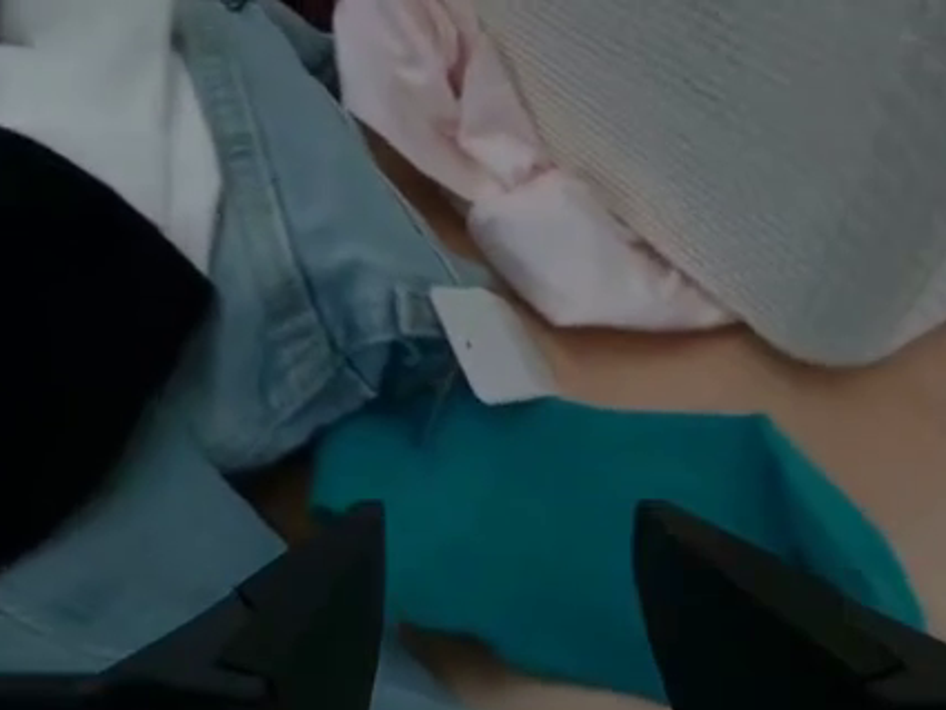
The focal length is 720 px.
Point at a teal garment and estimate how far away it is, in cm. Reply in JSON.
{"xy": [510, 486], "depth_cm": 19.0}
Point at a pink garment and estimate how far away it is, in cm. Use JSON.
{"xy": [426, 85], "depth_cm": 26.0}
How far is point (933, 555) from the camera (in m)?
0.179
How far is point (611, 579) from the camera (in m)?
0.181
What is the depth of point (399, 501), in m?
0.180
